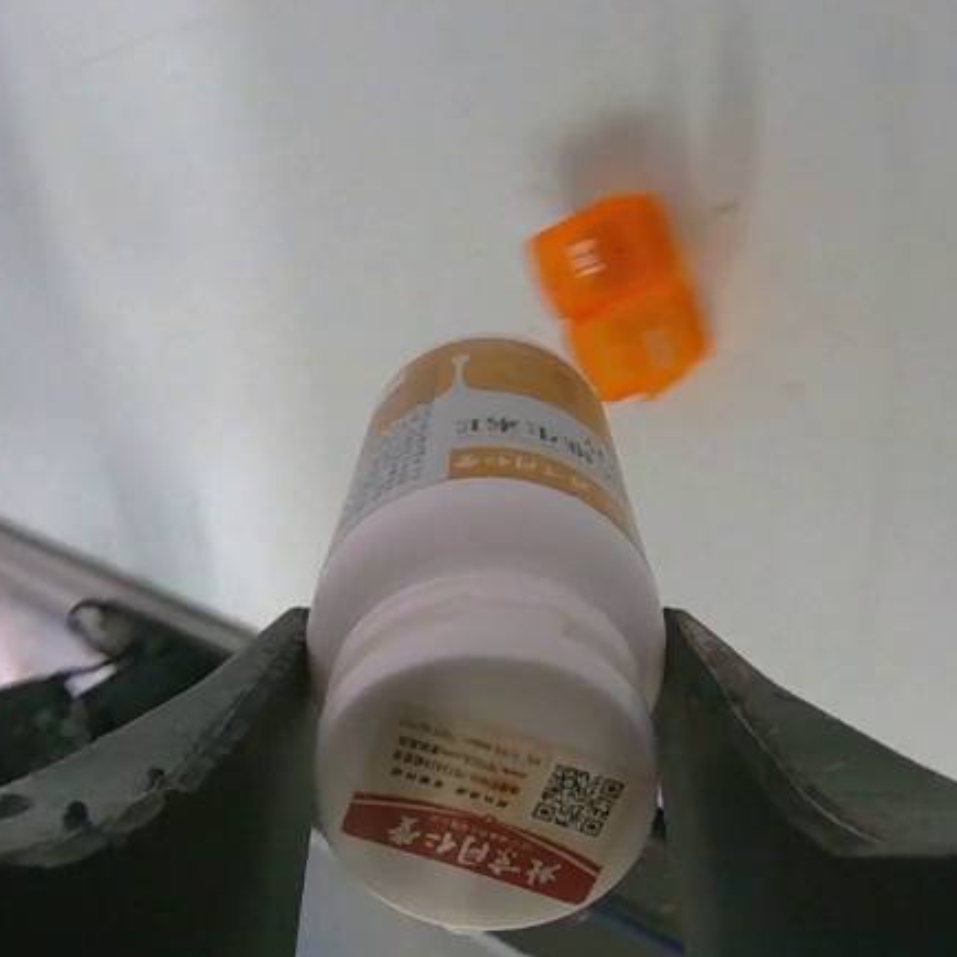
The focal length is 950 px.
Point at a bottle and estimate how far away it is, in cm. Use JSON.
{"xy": [488, 618], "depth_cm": 10.7}
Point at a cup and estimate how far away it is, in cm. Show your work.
Pixel: (618, 294)
Edges: (585, 207), (664, 391)
Span in pixels = sqrt((664 - 585)^2 + (391 - 207)^2) = 200 px
Actual span: about 6.1 cm
Distance from the camera = focal length * actual span / span in pixels = 950 * 6.1 / 200 = 29.0 cm
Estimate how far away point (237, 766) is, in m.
0.092
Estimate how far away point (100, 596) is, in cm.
65.8
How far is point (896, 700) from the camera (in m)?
0.307
